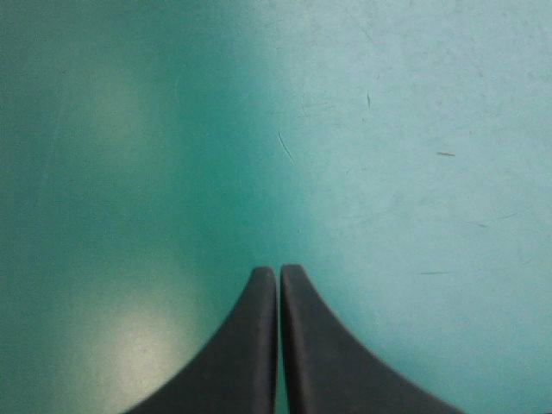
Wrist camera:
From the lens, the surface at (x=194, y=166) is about 23.0 centimeters away.
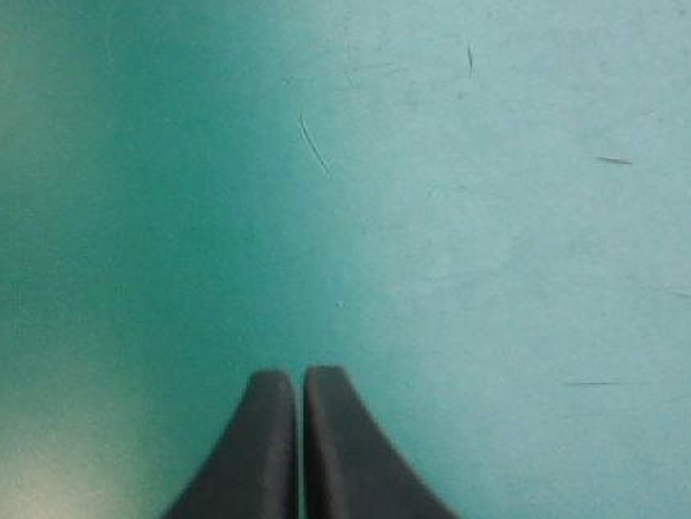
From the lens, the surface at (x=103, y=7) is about 23.7 centimeters away.
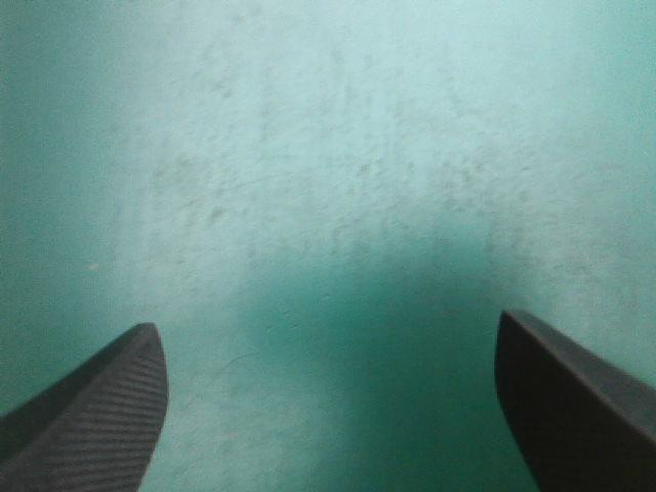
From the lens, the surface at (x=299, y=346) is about 32.2 centimeters away.
